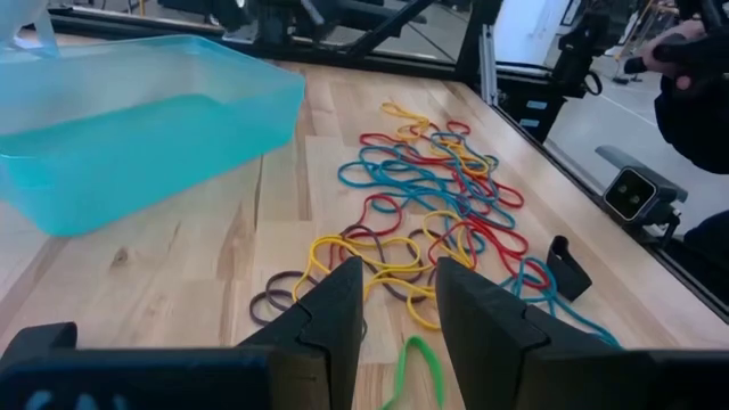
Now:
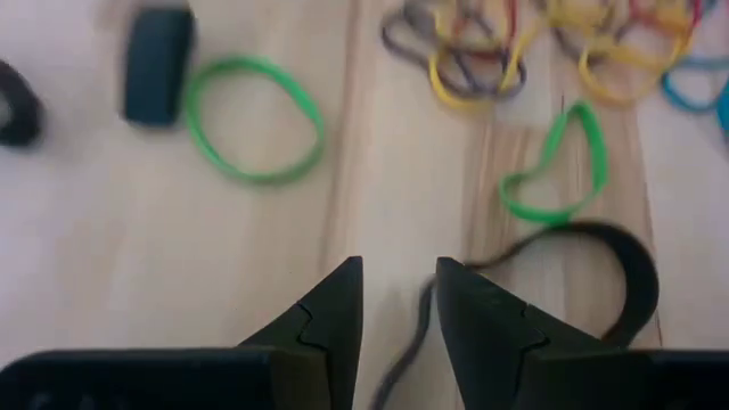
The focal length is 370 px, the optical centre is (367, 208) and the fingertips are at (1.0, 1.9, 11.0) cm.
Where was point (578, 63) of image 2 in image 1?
[406, 304]
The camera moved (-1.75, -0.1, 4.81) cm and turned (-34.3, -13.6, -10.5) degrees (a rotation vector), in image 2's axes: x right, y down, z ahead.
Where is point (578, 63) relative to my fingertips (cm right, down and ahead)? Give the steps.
Same point in image 1: (406, 304)
Lens distortion: small
Without the rotation = (406, 304) rotated by (34.3, 13.6, 10.5) degrees = (505, 90)
Disparity in x = 505 − 578 = -73 px
Pixels from centre = 505 − 367 = 138 px
Depth = (focal length × move right − pixels from centre × move ahead) ÷ disparity = (370 × (-1.75) − 138 × 4.81) ÷ (-73) = (-647.5 − 663.78) ÷ (-73) = -1311.28 ÷ (-73) = 18.0 cm
Right of the camera = (x − centre x) × depth ÷ focal length = (578 − 367) × 18.0 ÷ 370 = 10.3 cm
Down from the camera = (y − centre y) × depth ÷ focal length = (63 − 208) × 18.0 ÷ 370 = -7.1 cm
Offset = (right, down, depth) − fingertips = (10.3, -7.1, 18.0) − (1.0, 1.9, 11.0) = (9.3, -9.0, 7.0) cm
If I closed now, would that point be between the fingertips? no
